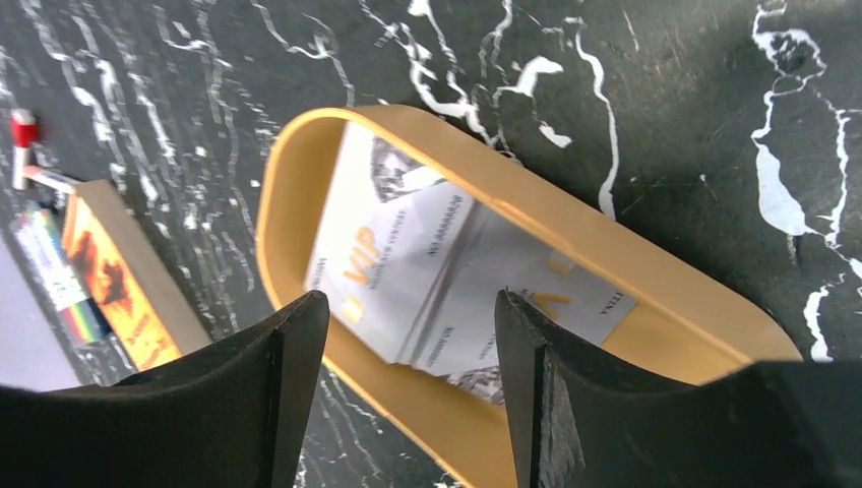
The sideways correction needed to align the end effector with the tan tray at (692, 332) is 0.068 metres right.
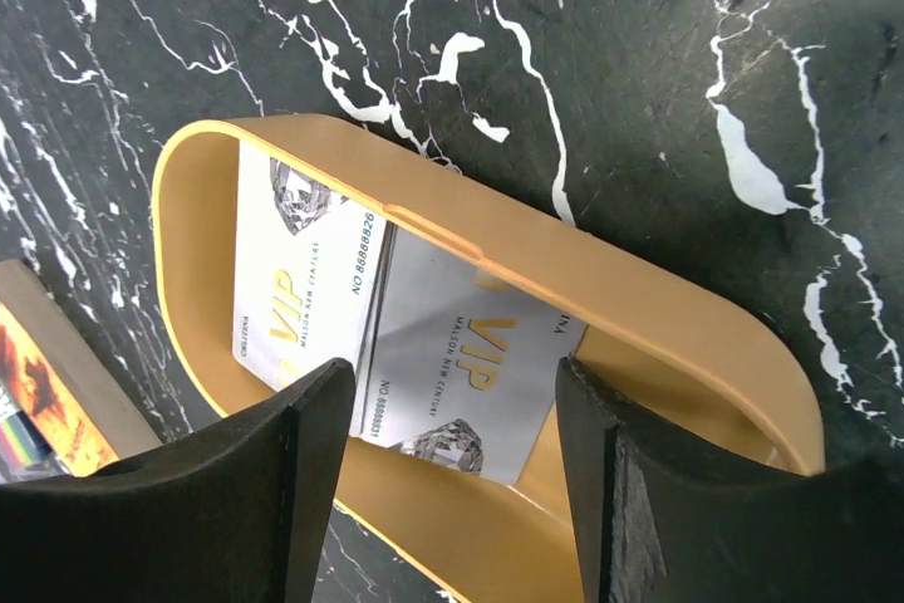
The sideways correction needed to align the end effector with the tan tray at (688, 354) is 0.045 metres right.
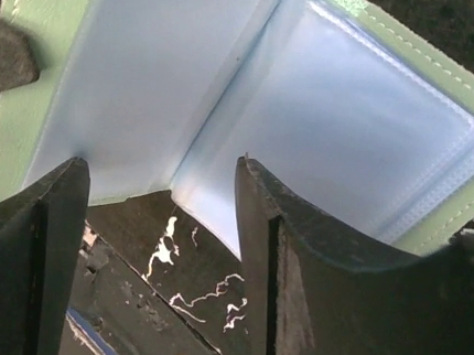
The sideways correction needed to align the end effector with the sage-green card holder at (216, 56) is 0.018 metres right.
